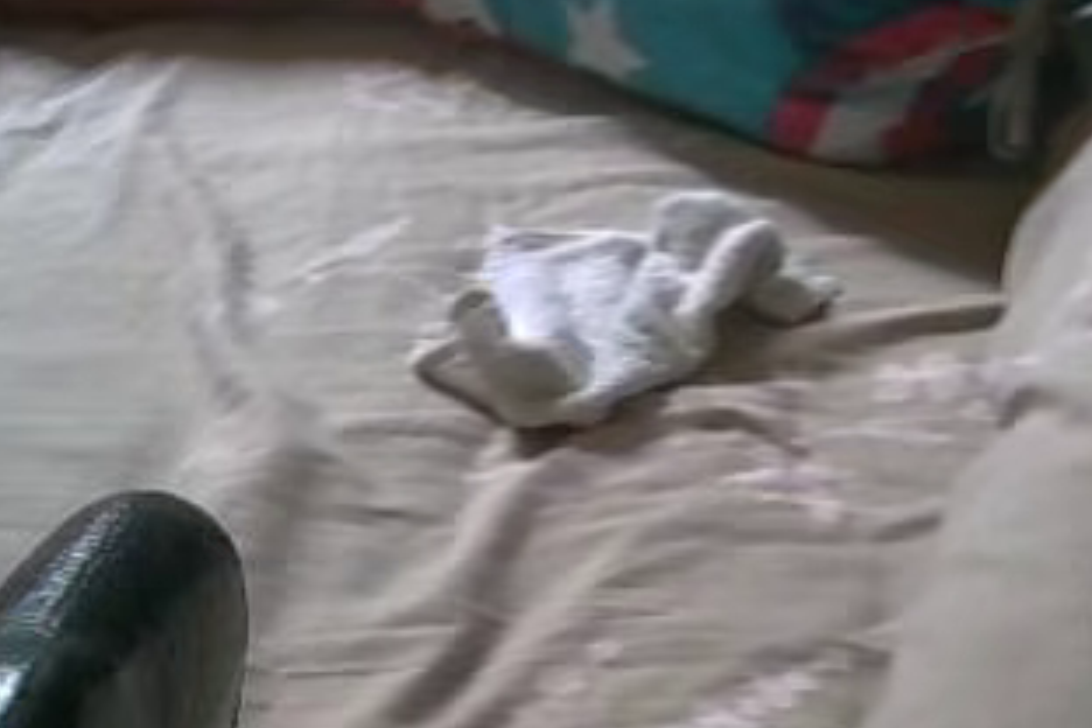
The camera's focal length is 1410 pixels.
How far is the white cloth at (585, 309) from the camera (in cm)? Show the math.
Physical size: about 17.2 cm
Opposite edges: (433, 383), (767, 221)
Size in the image = sqrt((767 - 433)^2 + (383 - 221)^2) = 371 px
Distance from the camera = focal length * physical size / size in the image = 1410 * 17.2 / 371 = 65.4 cm
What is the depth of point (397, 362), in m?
0.650
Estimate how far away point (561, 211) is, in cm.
74.8
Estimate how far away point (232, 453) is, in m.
0.597
